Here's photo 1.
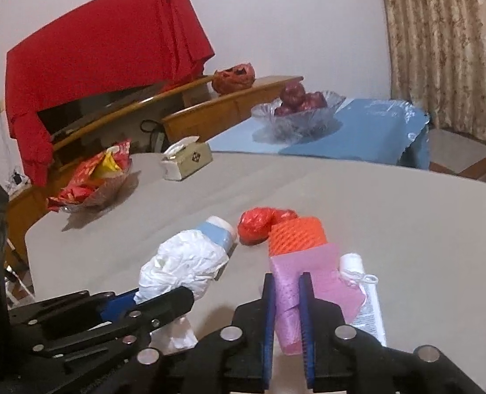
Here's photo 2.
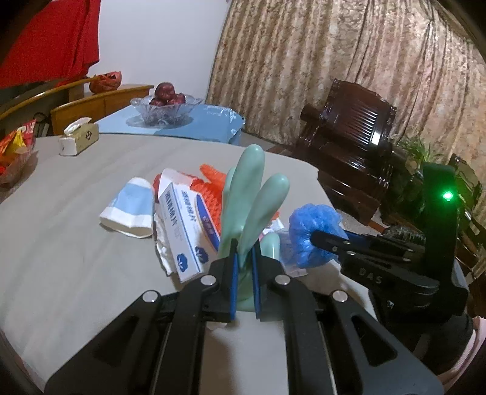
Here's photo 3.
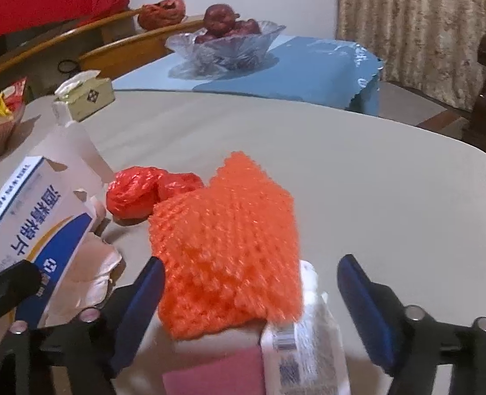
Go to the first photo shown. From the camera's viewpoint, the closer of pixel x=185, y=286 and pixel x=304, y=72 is pixel x=185, y=286.
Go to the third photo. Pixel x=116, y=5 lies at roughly 0.902 meters from the camera.
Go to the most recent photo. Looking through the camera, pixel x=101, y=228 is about 0.234 meters away.
